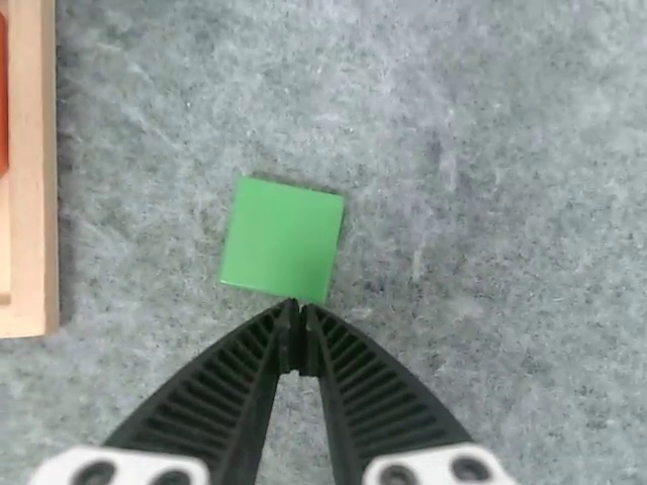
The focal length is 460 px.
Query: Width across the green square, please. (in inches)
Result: 1.4 inches
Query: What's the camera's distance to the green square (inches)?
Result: 5.9 inches
